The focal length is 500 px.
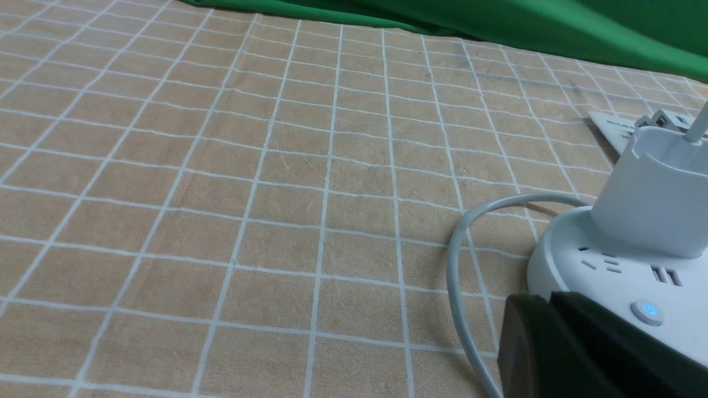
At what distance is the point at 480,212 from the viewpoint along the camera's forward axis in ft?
1.18

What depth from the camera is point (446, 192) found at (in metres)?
0.38

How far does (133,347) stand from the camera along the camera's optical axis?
242mm

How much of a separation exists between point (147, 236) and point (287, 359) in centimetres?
12.0

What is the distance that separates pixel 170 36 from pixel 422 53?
281 mm

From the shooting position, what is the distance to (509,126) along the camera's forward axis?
474mm

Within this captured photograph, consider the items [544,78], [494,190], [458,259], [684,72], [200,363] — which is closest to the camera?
[200,363]

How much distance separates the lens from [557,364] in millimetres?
90

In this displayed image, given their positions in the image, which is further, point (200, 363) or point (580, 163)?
point (580, 163)

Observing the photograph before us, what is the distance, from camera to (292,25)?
60.2 cm

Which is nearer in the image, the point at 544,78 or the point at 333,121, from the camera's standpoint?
the point at 333,121

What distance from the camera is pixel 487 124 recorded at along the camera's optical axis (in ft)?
1.55

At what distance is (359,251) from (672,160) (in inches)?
7.66

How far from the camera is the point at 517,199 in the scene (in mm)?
377

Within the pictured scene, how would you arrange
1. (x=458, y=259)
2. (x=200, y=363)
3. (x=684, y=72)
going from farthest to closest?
(x=684, y=72) → (x=458, y=259) → (x=200, y=363)

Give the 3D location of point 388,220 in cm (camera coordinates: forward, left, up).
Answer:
(34.3, -2.2, -1.0)

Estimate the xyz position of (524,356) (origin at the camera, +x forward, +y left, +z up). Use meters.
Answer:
(0.097, -0.033, -0.029)

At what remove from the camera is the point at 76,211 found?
1.012ft

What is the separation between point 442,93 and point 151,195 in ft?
1.01

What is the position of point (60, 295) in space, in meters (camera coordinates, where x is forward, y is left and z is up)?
(0.260, 0.153, -0.047)

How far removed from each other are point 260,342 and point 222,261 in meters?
0.06

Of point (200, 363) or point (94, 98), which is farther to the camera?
point (94, 98)

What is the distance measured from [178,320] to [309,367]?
72 millimetres
